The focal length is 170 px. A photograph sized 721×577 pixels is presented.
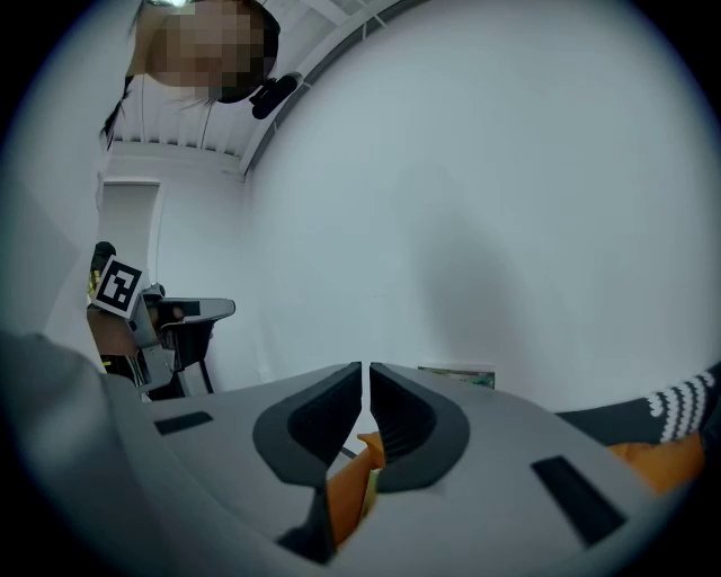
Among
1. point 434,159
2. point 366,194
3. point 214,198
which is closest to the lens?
point 434,159

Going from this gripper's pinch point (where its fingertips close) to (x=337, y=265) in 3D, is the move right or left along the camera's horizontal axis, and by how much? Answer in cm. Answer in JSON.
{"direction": "left", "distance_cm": 10.0}

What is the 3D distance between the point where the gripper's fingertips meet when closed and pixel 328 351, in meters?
0.745

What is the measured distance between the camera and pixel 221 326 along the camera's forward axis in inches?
54.32

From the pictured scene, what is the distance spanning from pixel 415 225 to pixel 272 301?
1154mm

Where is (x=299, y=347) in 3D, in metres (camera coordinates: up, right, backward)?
(-0.390, -0.390, -0.975)

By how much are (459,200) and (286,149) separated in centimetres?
139.0

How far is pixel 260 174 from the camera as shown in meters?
1.453

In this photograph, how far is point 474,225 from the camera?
1.231 feet

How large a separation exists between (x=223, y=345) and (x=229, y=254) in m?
0.949

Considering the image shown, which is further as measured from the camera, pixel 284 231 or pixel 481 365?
pixel 284 231

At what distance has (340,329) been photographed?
0.716 meters

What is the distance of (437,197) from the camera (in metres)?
0.432

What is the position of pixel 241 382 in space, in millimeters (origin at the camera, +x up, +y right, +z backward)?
(-1040, -1279, -1427)

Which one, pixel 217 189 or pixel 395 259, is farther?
pixel 217 189

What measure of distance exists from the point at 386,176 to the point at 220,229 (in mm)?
1894

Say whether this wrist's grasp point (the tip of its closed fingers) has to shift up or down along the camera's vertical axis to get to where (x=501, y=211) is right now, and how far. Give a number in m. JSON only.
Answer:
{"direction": "up", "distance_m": 0.232}

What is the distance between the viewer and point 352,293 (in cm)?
66.3

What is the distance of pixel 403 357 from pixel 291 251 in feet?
2.800

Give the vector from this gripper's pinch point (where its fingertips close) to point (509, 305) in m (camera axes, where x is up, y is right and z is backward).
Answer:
(0.002, 0.359, -0.223)

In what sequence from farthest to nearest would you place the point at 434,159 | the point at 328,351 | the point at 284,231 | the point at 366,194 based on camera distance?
the point at 284,231 > the point at 328,351 > the point at 366,194 > the point at 434,159

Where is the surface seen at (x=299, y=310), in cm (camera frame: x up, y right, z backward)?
(-15.0, -36.6, -94.1)

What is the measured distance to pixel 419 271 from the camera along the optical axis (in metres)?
0.482

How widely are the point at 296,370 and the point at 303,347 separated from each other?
237 millimetres

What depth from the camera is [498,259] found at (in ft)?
1.128

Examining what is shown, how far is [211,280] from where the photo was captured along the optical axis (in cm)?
137.5

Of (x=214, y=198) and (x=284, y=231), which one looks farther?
(x=214, y=198)
